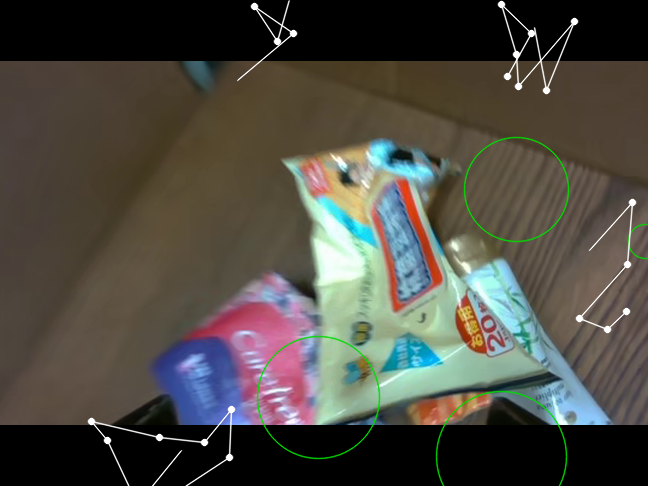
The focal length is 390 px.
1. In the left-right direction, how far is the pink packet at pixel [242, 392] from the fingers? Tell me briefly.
Just about 59 millimeters left.
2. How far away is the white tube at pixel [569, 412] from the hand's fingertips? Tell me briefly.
222 millimeters.
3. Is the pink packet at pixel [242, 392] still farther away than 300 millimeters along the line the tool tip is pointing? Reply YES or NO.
NO.
